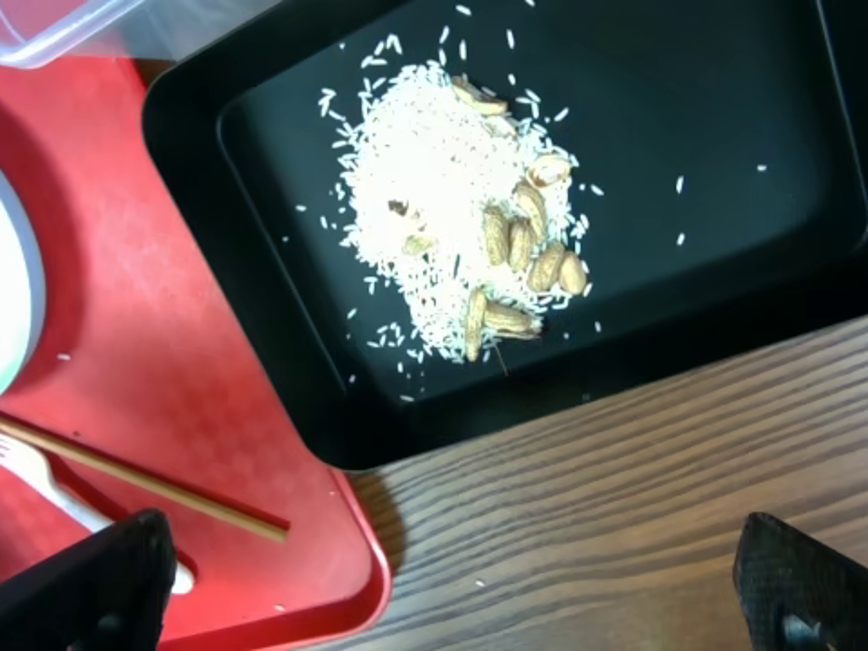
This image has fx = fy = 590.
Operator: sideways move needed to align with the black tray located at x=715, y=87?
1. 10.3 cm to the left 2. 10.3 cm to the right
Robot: 2
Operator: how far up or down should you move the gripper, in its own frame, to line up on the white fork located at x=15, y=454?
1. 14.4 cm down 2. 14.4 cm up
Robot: 1
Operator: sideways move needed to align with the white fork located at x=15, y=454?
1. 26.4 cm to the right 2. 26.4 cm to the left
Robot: 2
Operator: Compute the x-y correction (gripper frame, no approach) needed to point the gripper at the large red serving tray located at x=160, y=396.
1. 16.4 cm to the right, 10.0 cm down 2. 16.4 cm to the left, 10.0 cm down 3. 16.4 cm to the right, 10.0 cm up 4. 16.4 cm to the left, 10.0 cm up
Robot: 2
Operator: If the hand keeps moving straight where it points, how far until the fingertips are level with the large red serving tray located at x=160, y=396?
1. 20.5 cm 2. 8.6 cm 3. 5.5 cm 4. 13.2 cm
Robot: 1
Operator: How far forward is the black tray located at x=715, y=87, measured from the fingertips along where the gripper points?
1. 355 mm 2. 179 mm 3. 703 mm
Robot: 2
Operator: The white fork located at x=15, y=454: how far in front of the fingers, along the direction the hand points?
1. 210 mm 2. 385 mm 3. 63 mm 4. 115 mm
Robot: 1
